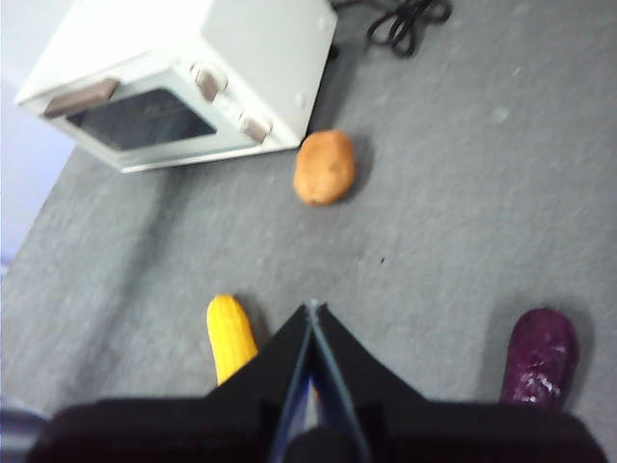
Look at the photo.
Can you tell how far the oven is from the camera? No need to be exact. 0.43 m
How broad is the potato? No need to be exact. 0.06 m
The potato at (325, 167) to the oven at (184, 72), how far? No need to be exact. 0.17 m
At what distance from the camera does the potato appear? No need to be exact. 0.44 m
